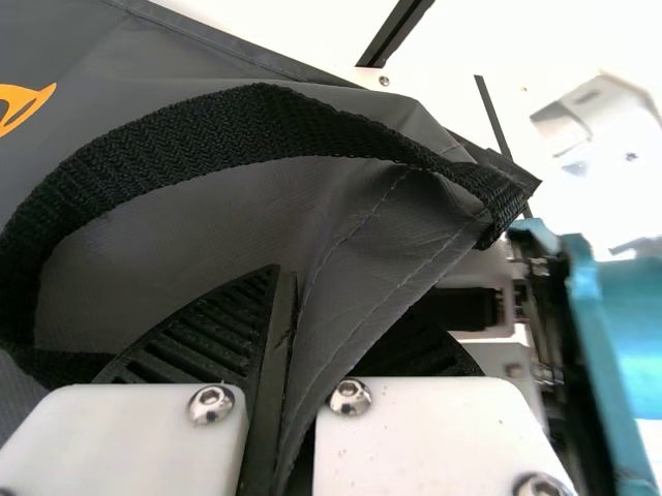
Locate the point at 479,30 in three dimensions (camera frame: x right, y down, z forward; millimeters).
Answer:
(177, -252, 478)

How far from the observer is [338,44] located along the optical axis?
0.438m

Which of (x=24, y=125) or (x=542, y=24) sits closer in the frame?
(x=24, y=125)

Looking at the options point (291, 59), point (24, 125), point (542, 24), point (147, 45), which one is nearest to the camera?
point (24, 125)

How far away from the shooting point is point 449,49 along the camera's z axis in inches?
19.62

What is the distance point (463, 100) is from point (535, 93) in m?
0.159

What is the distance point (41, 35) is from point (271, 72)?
19.3 centimetres

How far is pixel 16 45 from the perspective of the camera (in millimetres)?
312

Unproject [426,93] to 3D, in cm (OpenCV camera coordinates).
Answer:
(12.3, -19.1, 51.8)

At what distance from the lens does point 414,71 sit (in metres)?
0.519

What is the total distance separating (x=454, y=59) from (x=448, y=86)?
0.033 metres

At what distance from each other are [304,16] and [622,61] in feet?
1.853

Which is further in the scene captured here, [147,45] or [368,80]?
[368,80]

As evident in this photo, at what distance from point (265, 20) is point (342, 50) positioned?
10.4cm

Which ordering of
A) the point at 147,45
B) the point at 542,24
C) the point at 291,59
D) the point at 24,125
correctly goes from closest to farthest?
the point at 24,125
the point at 147,45
the point at 291,59
the point at 542,24

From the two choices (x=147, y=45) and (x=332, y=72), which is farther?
(x=332, y=72)

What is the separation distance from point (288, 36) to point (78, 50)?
0.618 feet

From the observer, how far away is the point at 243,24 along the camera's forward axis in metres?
0.374

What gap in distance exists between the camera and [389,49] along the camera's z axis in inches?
18.41

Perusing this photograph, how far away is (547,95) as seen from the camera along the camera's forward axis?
62.9 cm

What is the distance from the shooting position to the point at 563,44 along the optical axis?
1.822 ft

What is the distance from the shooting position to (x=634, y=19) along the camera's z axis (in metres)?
0.536

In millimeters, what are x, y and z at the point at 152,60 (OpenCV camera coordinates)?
(-159, -161, 356)
